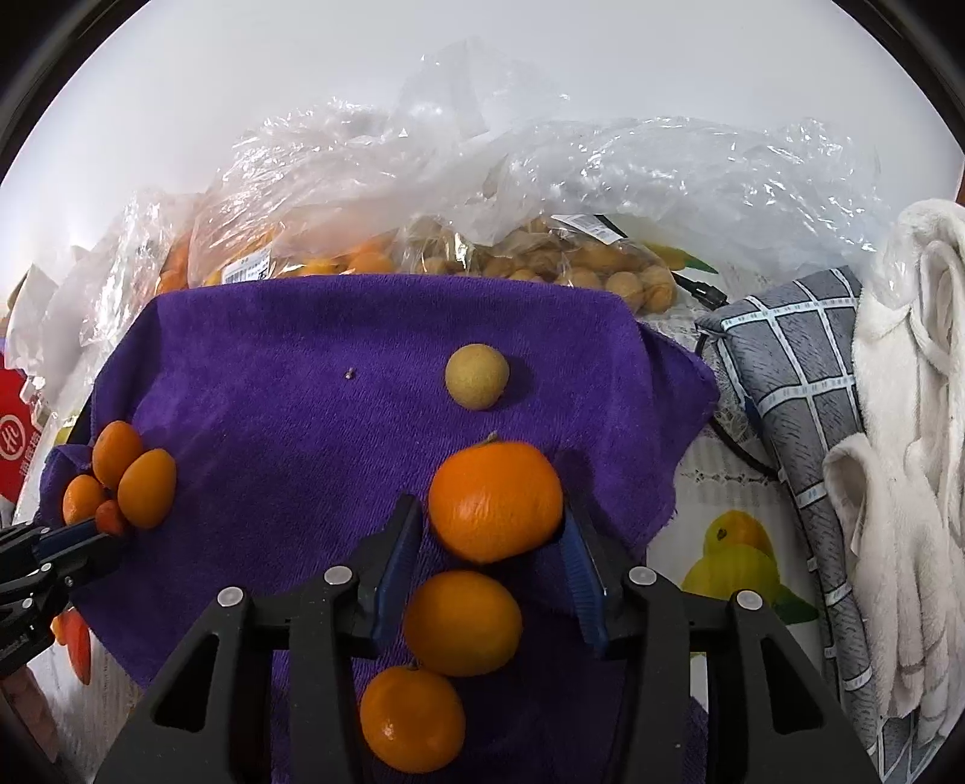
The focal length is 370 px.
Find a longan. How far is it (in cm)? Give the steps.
Position in the image: (476, 376)
Edges: (461, 405), (490, 347)
Apparent size = √((490 - 461)² + (405 - 347)²) = 65 px
Real size ≈ 2.7 cm
Distance from the camera = focal length · real size / apparent size = 370 · 2.7 / 65 = 15.4 cm
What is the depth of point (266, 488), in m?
0.141
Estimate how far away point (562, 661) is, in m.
0.097
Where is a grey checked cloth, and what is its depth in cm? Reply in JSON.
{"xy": [795, 386], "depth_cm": 12.2}
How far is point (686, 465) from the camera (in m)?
0.147
